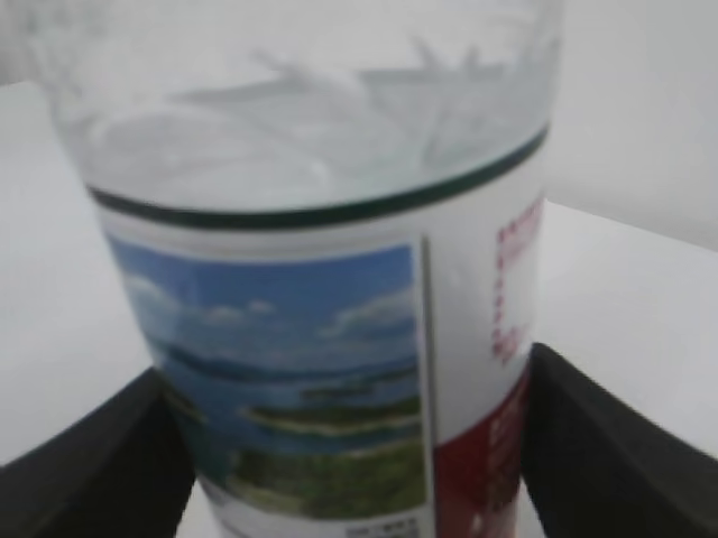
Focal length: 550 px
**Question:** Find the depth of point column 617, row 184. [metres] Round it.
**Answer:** 0.30 metres

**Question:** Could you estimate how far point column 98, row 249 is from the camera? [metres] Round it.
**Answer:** 0.32 metres

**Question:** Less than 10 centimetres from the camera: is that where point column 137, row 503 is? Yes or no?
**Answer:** yes

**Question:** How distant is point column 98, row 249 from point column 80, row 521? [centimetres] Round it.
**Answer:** 29 centimetres

